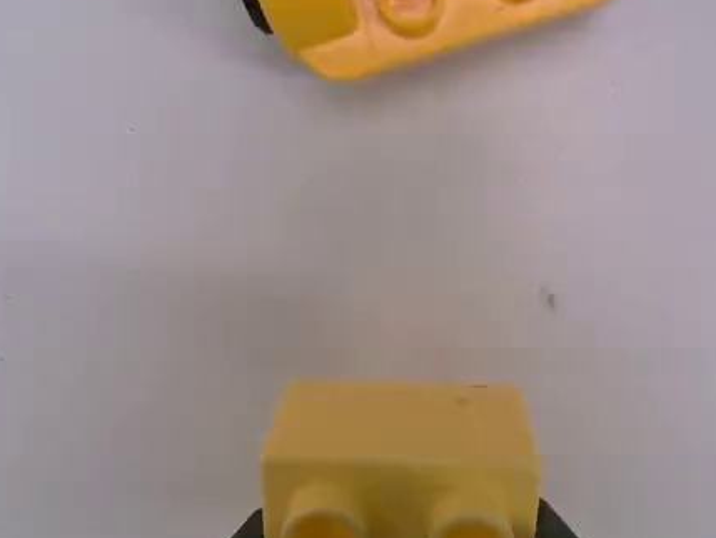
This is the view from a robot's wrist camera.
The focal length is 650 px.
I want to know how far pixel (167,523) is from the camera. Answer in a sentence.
From the lens, pixel (167,523) is about 5.4 in away.
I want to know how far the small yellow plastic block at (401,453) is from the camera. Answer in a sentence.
From the lens, the small yellow plastic block at (401,453) is about 3.0 in away.
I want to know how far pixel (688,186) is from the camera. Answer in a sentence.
From the lens, pixel (688,186) is about 4.6 in away.
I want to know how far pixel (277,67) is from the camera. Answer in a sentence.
From the lens, pixel (277,67) is about 4.6 in away.
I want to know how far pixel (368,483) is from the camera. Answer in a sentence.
From the lens, pixel (368,483) is about 3.0 in away.
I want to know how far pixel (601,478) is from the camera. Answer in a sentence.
From the lens, pixel (601,478) is about 5.0 in away.
